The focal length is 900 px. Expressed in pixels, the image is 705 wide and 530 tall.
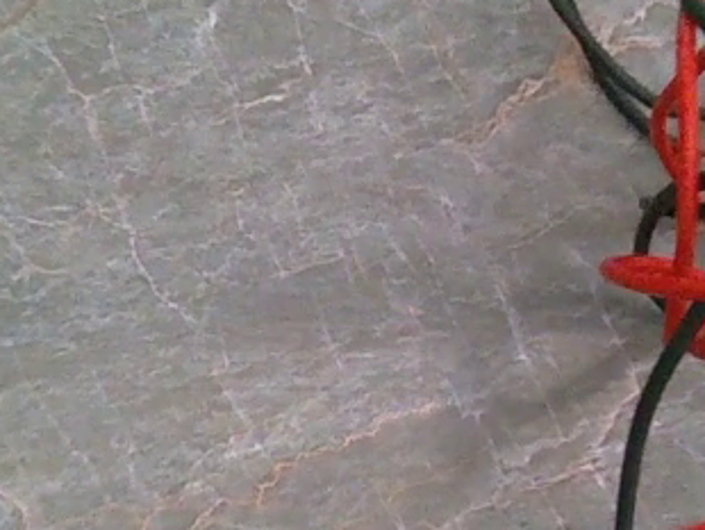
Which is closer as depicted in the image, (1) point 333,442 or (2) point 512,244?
(1) point 333,442

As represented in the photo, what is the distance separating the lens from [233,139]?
0.175 meters

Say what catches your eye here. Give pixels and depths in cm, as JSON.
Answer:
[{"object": "grey marbled table", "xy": [76, 276], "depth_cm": 15.8}]

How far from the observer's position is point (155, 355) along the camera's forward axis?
0.157 metres

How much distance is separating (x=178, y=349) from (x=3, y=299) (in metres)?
0.029

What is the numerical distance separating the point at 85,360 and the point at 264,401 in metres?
0.030

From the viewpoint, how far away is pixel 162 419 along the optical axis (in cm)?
15.3

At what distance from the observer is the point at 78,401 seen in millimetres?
151

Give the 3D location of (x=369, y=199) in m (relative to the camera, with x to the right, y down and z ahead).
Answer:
(0.004, -0.013, 0.178)

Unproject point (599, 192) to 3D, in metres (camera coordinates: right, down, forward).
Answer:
(0.054, -0.016, 0.193)

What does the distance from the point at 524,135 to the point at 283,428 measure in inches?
3.25

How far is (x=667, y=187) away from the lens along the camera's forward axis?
186 mm

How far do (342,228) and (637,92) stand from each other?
3.04 inches

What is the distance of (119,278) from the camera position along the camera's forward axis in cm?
16.0

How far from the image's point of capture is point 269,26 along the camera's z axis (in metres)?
0.186

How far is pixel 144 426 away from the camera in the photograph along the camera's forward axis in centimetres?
15.2

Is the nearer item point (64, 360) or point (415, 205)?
point (64, 360)

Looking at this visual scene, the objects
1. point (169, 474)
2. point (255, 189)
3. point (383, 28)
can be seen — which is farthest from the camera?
point (383, 28)
